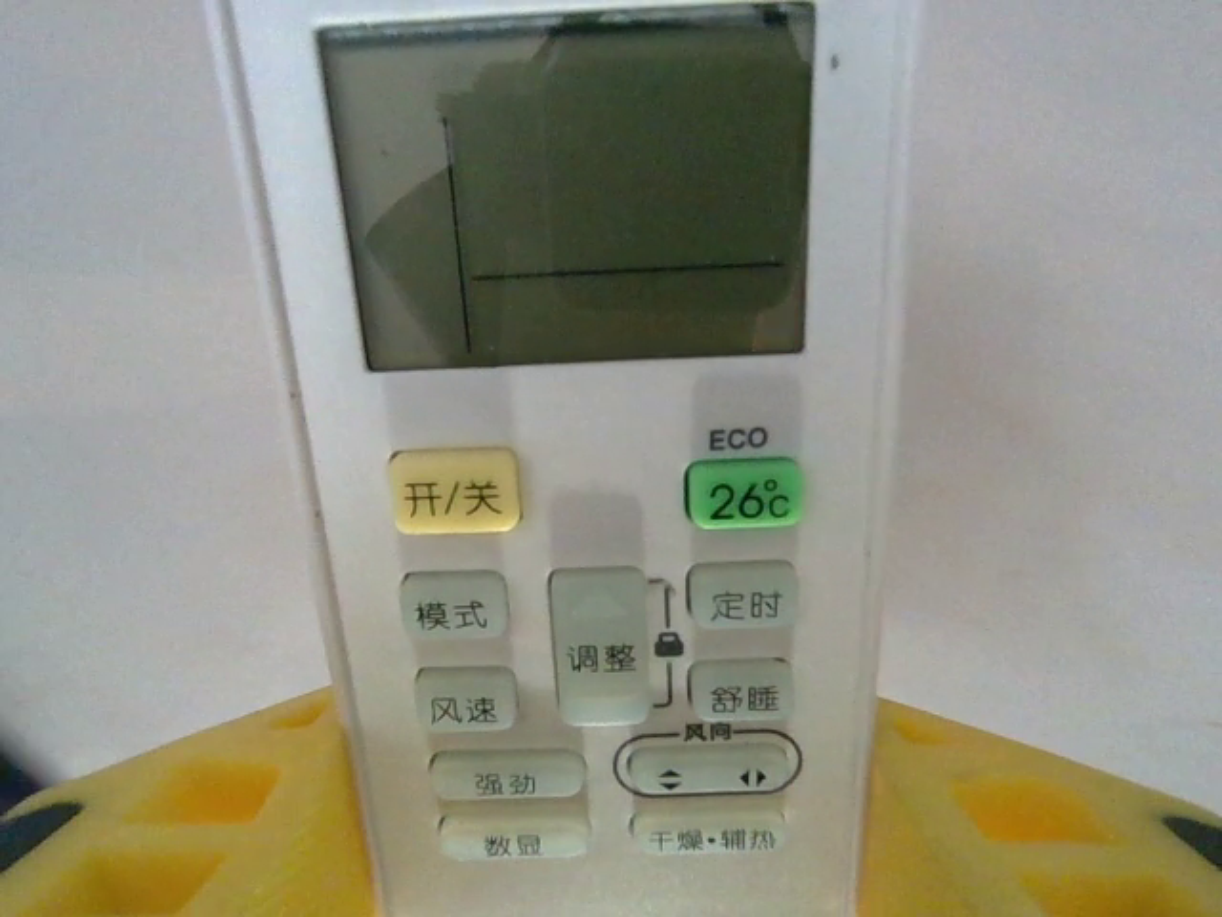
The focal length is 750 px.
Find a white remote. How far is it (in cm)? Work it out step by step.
Position in the image: (583, 239)
Opposite edges: (304, 458), (886, 458)
Apparent size = 886 - 304 = 582 px
Physical size ≈ 5.3 cm
Distance = focal length * physical size / apparent size = 750 * 5.3 / 582 = 6.8 cm
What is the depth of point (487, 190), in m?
0.06
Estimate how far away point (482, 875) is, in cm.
8.1
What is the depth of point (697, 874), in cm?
7.9
